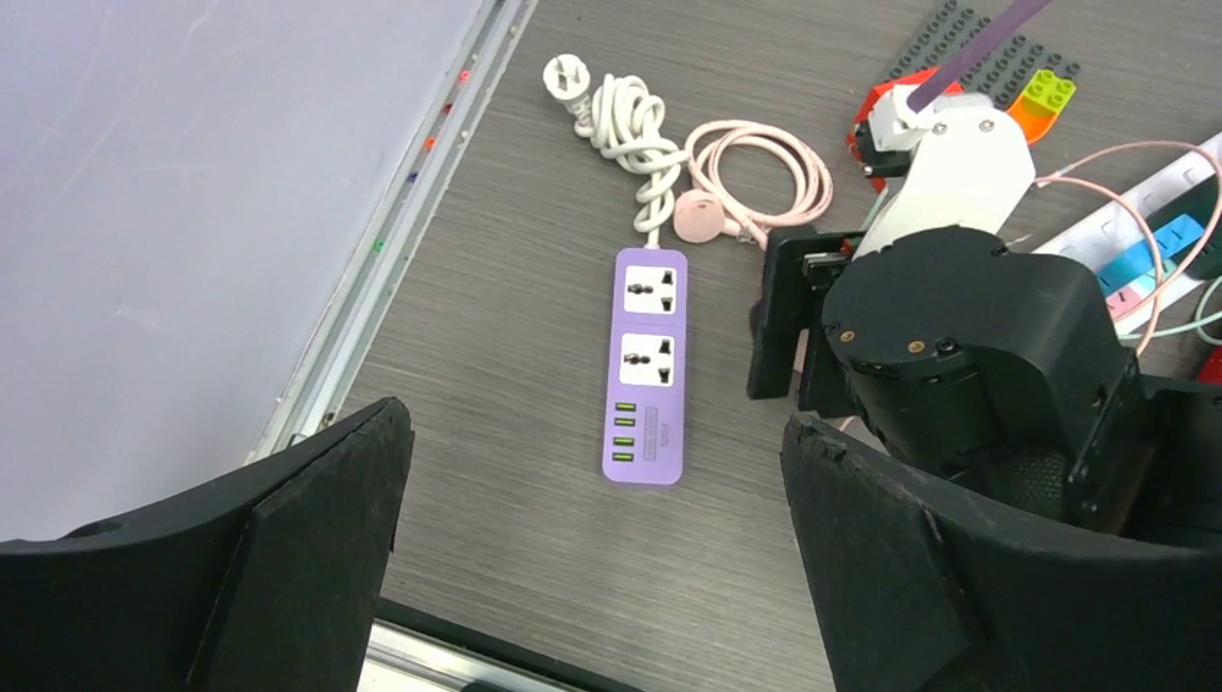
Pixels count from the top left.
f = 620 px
If the box drawn around the blue USB block located at x=1182, y=231 is expanded until it covers the purple power strip located at x=647, y=371 too, which vertical edge of the box stays where it was, the left or right one? Answer in JSON. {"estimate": "right"}
Wedging a spacer between the purple power strip located at x=647, y=371 and the white power strip located at x=1105, y=234, should it be placed just left or right of the purple power strip located at x=647, y=371 in the image? Answer in JSON. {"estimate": "right"}
